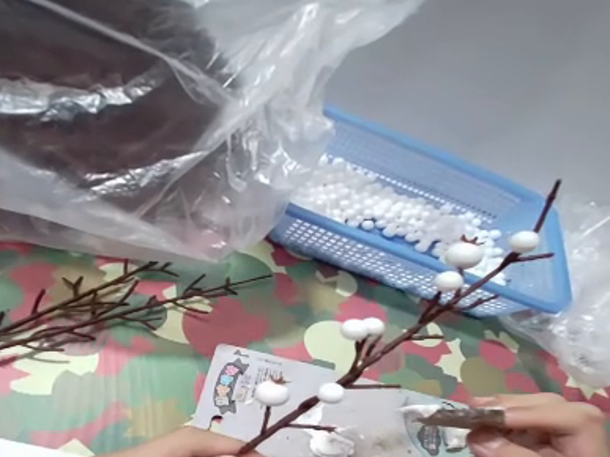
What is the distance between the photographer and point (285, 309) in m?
0.352

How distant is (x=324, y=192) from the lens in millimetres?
451

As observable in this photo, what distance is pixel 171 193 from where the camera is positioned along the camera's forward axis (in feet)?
0.779

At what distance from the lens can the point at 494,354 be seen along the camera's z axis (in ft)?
1.352

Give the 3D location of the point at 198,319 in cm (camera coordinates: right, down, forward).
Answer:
(-7.1, 7.8, 31.2)

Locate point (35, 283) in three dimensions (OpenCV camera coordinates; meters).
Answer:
(-0.165, 0.042, 0.286)

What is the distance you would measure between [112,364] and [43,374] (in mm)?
38

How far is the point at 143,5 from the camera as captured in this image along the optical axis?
208mm

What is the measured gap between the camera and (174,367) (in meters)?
0.273

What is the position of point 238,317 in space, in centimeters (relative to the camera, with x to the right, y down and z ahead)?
(-4.5, 7.9, 32.6)

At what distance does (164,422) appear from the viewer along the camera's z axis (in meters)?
0.241

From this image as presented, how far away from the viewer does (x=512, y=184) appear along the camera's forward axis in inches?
20.41

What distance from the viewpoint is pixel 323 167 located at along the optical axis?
18.60 inches

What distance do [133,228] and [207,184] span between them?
0.046 metres
